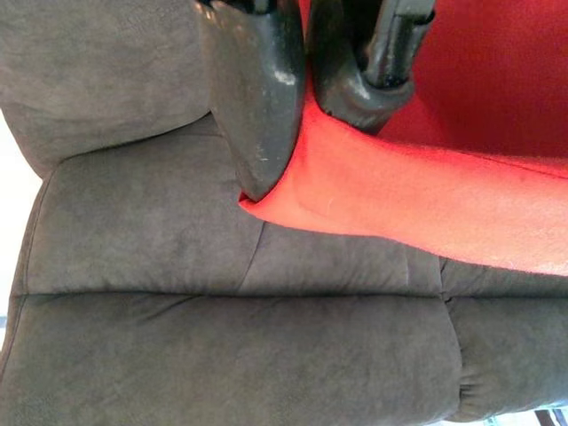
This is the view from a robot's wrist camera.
Tell me if pixel [311, 155] is farther away than pixel [170, 329].
Answer:
nope
How much more distant than pixel [67, 90] is pixel [513, 408]?
Answer:
It's 28.0 cm deeper.
what depth is pixel [203, 157] at
Answer:
Depth: 50.2 cm.
Depth estimate for pixel [232, 390], please.
Answer:
Depth: 43.9 cm.
Work out how far pixel [43, 247] is from the camera's viewpoint.
Answer:
The camera is 45.5 cm from pixel [43, 247].
